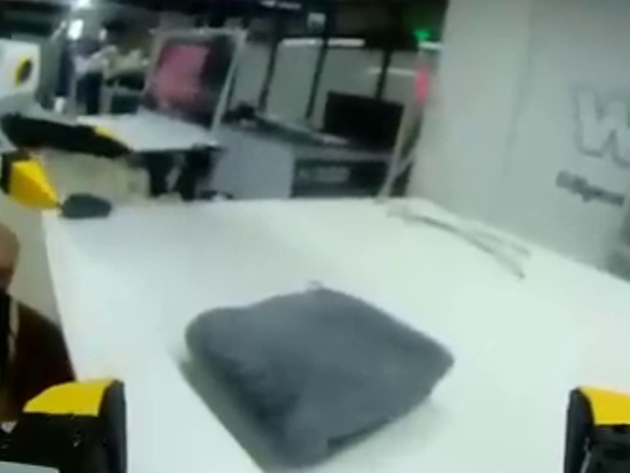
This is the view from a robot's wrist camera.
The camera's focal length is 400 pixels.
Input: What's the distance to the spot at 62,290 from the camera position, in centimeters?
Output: 40.4
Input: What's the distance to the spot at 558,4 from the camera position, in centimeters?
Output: 218.4
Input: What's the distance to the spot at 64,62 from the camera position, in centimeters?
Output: 449.9
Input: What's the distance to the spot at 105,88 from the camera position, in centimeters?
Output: 399.2
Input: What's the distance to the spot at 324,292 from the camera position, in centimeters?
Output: 42.9
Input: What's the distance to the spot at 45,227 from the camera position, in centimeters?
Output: 54.6
